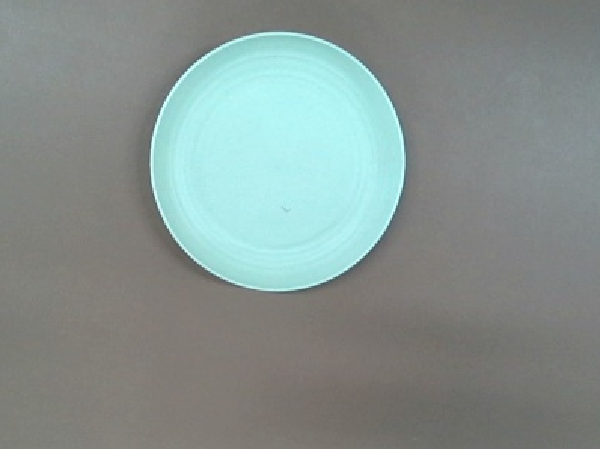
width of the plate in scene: 23 cm.
